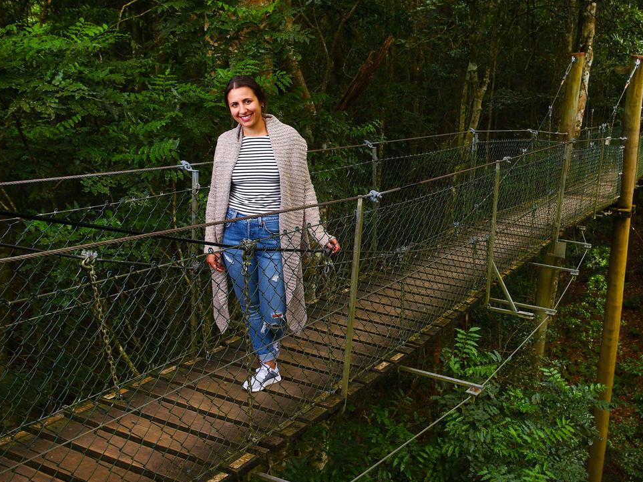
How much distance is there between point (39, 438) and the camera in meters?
2.24

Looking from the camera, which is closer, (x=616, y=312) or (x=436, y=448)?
(x=436, y=448)

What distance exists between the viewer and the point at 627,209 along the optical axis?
6.29 m

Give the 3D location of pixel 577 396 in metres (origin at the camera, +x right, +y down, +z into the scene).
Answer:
(2.08, 1.27, 4.88)

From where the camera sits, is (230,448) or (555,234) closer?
(230,448)

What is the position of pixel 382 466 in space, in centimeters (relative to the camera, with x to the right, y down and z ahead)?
(52, 192, 510)

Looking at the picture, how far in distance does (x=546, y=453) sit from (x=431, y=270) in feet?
6.16

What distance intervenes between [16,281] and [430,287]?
3.33 meters

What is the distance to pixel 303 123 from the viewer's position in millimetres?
4511

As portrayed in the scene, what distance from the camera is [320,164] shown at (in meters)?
4.56

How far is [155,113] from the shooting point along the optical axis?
151 inches

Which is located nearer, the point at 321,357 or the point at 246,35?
the point at 321,357

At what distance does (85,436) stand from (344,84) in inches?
282

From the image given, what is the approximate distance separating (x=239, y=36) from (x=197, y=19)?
0.35 metres

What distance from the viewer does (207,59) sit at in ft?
13.1

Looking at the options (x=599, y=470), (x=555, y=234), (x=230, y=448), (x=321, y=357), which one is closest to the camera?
(x=230, y=448)

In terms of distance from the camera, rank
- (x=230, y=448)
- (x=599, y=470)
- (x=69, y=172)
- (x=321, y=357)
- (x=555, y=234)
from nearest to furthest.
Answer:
(x=230, y=448) → (x=321, y=357) → (x=69, y=172) → (x=555, y=234) → (x=599, y=470)

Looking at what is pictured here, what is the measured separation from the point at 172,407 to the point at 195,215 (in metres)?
1.03

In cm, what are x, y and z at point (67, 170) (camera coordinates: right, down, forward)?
(-177, -49, 421)

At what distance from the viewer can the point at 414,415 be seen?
18.9ft

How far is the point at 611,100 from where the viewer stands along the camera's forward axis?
38.4ft

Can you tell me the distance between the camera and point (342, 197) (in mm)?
4704

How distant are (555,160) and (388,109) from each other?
15.8ft
